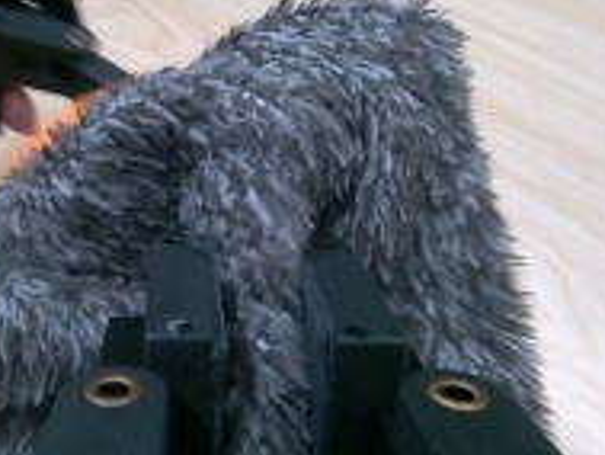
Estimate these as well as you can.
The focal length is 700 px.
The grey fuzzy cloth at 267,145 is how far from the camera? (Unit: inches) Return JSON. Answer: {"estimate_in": 3.7}
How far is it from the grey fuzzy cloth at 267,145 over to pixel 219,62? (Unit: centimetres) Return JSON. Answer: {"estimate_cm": 1.7}
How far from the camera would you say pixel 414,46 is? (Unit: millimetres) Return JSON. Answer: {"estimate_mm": 113}
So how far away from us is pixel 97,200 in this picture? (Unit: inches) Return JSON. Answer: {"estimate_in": 3.7}
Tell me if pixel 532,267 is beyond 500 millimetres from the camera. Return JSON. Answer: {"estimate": false}
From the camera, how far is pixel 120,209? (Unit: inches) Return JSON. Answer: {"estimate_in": 3.7}
